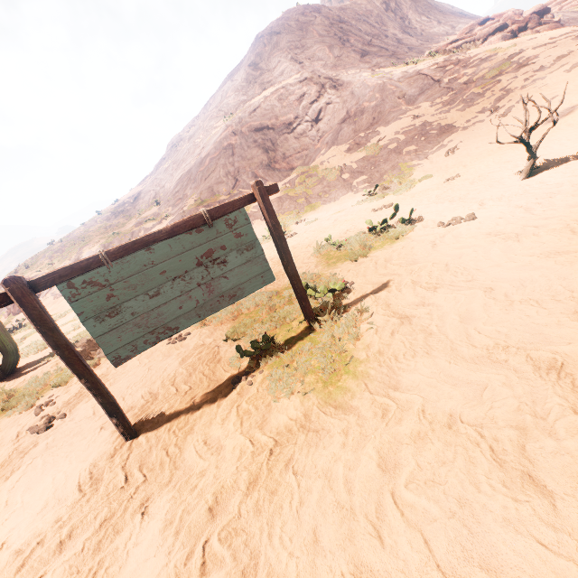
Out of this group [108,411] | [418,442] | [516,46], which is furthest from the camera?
[516,46]

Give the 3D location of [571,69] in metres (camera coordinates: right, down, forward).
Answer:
(12.76, -9.90, 13.06)

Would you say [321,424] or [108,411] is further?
[108,411]

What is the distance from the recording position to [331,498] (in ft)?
6.84

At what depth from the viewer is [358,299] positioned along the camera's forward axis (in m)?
4.80

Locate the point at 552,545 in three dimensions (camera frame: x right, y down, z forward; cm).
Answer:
(134, 130, 147)

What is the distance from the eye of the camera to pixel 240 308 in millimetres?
6184

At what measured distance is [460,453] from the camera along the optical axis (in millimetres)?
2027

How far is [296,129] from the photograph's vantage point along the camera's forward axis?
2441 cm

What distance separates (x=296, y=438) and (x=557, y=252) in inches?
166

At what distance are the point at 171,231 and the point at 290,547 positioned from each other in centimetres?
329

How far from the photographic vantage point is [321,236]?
10.7 metres

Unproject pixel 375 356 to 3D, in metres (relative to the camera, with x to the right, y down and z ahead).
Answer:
(0.99, 0.77, 3.33)

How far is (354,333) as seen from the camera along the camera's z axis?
378 cm

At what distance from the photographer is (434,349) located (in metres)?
3.10

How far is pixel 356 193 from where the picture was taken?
15875 mm

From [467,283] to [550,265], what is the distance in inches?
36.8

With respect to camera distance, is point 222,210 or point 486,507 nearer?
point 486,507

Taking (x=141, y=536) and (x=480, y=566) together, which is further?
(x=141, y=536)

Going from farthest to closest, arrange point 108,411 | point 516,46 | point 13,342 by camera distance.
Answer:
point 516,46 → point 13,342 → point 108,411

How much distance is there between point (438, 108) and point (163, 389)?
69.7ft

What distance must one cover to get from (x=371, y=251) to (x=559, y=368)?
188 inches

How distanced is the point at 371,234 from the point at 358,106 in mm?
18901
